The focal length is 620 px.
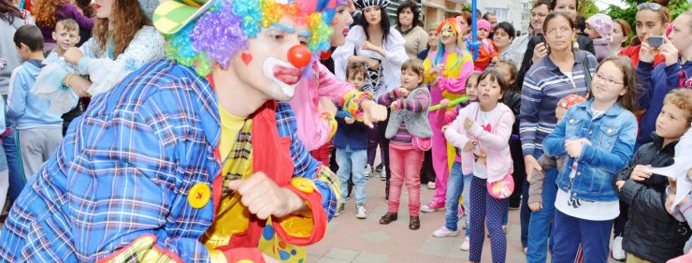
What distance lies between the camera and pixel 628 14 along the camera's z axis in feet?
77.9

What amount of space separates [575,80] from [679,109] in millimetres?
1043

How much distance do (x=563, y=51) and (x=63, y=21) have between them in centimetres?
378

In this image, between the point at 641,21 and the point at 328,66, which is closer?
the point at 641,21

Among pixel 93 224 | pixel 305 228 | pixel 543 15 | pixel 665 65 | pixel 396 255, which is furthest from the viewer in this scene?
pixel 543 15

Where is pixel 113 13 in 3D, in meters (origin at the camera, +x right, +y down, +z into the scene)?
(-1.00, -0.51, 2.66)

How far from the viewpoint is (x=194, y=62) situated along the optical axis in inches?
68.4

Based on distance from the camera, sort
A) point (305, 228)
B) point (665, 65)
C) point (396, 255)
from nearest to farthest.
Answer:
point (305, 228) → point (665, 65) → point (396, 255)

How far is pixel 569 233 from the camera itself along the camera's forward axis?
141 inches

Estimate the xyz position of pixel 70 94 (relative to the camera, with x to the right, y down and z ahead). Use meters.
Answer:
(-1.51, -0.21, 3.40)

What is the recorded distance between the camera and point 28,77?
15.0 ft

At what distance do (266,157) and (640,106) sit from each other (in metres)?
3.20

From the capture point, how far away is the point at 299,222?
6.34 feet

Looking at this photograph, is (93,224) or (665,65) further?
(665,65)

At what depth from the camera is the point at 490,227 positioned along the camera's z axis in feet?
13.7

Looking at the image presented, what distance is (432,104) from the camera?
6.48 m

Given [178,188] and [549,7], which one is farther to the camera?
[549,7]

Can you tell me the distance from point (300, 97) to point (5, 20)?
11.6ft

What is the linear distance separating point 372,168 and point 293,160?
5.75 metres

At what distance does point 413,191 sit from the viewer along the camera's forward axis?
5.48m

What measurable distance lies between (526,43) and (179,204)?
5531 millimetres

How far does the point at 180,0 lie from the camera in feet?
5.74

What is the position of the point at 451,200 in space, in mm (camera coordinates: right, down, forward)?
(882, 580, 5171)
